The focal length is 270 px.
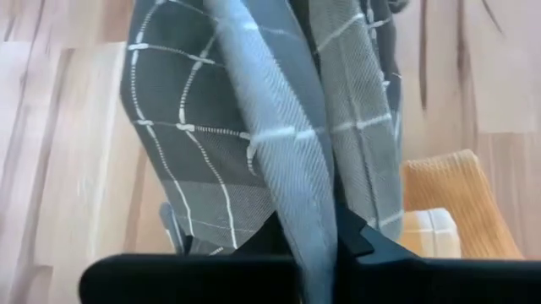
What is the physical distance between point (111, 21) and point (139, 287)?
376 millimetres

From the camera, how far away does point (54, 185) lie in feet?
0.948

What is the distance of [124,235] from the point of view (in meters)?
0.265

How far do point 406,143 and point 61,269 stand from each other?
35.0 cm

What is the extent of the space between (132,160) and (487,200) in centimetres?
31.2

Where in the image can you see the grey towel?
(296, 194)

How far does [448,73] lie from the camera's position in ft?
0.803

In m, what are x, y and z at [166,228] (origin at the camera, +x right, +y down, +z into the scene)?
(-0.100, 0.070, 0.258)

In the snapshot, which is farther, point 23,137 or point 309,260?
point 23,137

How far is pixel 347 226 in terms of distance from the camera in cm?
7.2

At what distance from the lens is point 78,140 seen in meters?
0.296

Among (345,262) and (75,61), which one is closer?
(345,262)

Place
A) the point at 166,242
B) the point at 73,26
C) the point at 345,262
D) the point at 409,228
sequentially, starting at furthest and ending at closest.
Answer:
1. the point at 73,26
2. the point at 166,242
3. the point at 409,228
4. the point at 345,262

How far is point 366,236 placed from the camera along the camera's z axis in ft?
0.217

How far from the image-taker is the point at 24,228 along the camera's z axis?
28.4 cm

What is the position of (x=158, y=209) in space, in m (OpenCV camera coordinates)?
(-0.111, 0.053, 0.265)

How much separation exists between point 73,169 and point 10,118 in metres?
0.113

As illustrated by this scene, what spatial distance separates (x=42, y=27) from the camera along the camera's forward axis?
0.337m
